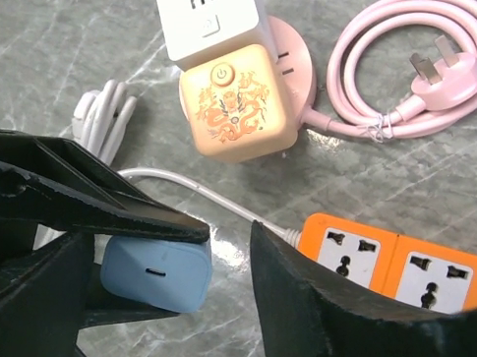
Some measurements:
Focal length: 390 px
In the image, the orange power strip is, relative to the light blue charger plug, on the right.
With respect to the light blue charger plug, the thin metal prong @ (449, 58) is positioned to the right in the frame.
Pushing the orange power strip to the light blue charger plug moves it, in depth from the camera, closer
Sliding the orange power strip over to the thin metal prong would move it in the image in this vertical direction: up.
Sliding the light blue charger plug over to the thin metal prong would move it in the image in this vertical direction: up.
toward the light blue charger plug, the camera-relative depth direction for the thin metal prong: closer
